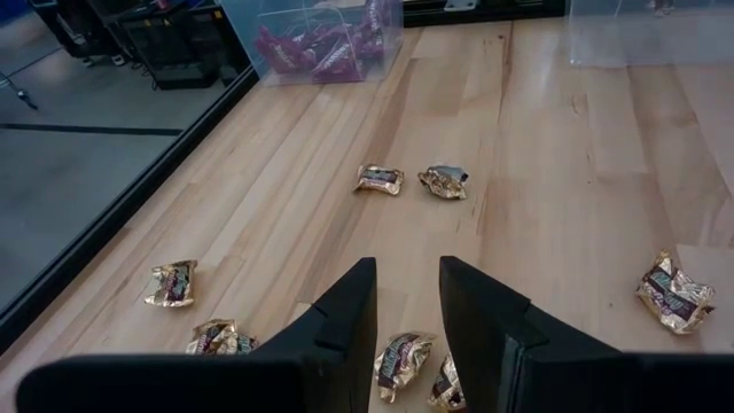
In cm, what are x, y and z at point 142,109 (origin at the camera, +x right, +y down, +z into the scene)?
(-162.8, -71.9, 264.3)

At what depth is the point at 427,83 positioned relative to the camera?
504mm

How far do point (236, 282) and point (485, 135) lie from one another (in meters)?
0.29

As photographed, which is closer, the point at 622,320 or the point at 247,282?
the point at 622,320

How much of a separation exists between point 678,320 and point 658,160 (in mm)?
167

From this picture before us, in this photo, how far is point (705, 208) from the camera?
11.42 inches

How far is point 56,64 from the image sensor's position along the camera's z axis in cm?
375.1

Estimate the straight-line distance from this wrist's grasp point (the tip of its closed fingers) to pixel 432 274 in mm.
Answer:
195

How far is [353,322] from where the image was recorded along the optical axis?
0.07m

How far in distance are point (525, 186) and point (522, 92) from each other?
0.536 ft

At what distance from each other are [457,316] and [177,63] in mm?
3145

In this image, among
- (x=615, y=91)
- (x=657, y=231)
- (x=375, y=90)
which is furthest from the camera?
(x=375, y=90)

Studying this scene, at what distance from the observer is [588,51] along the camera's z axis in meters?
0.45

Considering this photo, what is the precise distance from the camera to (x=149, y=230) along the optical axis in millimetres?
404

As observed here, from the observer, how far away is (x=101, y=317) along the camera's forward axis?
33.3cm

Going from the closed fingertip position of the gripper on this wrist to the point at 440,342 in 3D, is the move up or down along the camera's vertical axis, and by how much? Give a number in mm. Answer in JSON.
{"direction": "down", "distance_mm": 74}

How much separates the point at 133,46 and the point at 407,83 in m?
2.96

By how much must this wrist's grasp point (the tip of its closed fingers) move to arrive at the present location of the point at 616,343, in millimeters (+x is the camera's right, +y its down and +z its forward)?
(148, 67, 126)

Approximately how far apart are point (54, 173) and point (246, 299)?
2.69 m

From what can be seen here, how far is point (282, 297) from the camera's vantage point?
12.18 inches

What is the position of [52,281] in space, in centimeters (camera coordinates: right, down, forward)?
(-31.1, 7.1, 36.0)

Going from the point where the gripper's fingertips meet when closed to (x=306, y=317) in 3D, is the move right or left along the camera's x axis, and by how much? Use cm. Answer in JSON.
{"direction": "left", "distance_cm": 2.2}

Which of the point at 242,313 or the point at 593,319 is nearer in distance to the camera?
the point at 593,319

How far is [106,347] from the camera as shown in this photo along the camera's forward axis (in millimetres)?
309

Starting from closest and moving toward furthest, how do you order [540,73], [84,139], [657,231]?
[657,231], [540,73], [84,139]

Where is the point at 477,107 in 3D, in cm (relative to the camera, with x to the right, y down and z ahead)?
(12.9, -12.2, 44.3)
